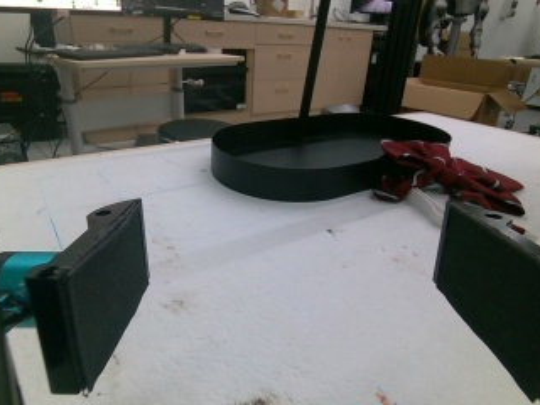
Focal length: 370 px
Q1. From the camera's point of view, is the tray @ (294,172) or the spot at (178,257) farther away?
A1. The tray @ (294,172)

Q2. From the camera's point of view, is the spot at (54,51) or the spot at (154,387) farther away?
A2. The spot at (54,51)

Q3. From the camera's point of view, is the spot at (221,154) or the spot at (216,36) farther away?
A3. The spot at (216,36)

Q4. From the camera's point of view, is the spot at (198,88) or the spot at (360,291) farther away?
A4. The spot at (198,88)

